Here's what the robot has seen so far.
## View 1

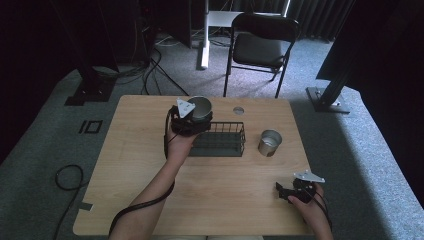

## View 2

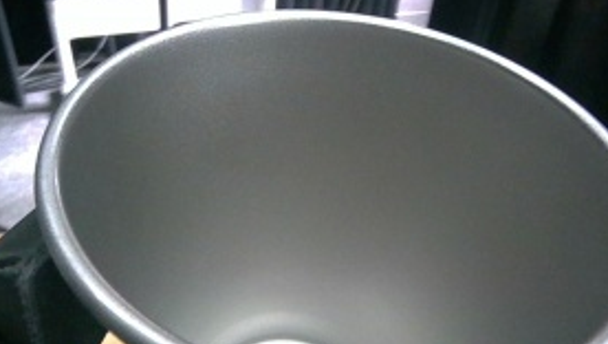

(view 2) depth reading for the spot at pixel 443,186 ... 11.8 cm
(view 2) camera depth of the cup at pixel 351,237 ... 14.4 cm
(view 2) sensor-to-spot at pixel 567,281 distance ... 8.3 cm
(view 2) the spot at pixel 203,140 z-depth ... 11.3 cm
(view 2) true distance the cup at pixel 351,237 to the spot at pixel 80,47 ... 202.0 cm
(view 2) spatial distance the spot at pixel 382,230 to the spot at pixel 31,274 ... 9.5 cm
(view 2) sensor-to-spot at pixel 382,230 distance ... 13.8 cm
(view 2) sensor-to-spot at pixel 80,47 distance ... 186.9 cm
